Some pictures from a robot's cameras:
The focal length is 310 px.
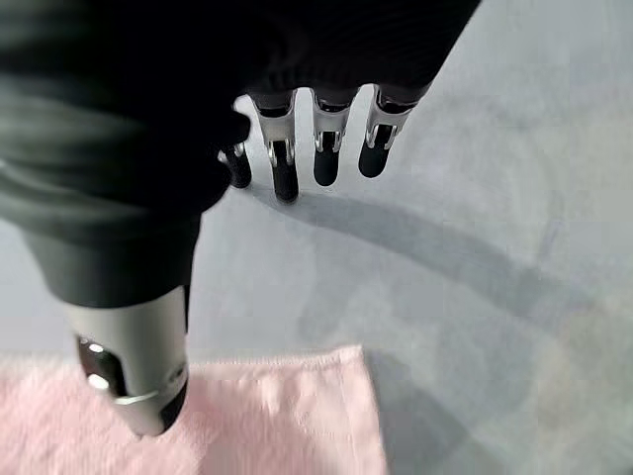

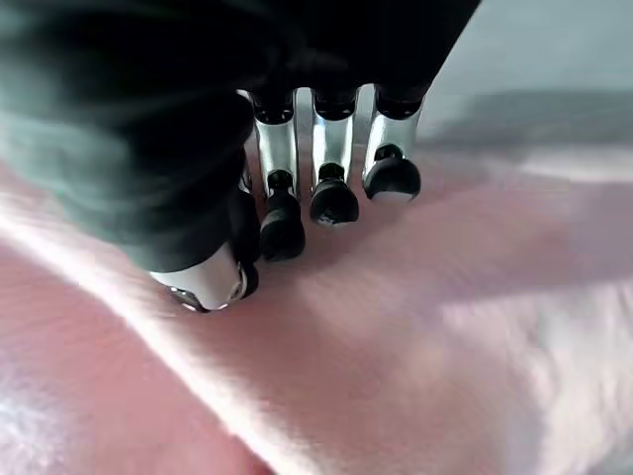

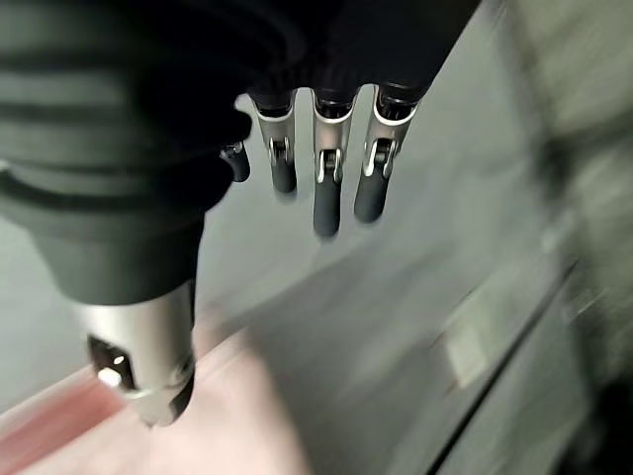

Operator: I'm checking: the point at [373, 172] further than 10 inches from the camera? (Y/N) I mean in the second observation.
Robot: N.
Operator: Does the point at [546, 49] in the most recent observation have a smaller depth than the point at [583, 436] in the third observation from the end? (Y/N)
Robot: N.
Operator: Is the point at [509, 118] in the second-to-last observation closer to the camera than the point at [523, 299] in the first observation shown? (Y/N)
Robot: Y.
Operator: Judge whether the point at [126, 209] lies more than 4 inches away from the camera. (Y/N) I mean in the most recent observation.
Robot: N.
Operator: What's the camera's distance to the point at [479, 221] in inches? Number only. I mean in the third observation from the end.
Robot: 10
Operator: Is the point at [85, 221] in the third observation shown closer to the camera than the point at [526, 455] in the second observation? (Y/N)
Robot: Y.
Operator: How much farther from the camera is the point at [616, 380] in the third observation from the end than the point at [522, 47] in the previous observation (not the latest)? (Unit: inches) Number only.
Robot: 8
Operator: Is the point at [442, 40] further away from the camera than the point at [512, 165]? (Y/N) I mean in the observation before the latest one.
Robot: N.
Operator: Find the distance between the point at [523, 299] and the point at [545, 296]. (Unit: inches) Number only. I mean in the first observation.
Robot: 1
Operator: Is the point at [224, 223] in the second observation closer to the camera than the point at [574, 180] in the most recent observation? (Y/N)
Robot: Y.
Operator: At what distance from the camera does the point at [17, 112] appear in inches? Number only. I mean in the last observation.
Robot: 2
